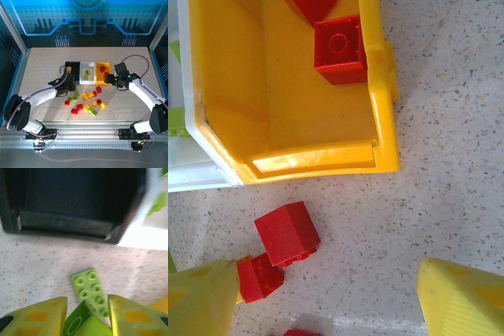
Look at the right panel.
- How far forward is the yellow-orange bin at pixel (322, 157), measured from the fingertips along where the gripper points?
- 0.103 m or so.
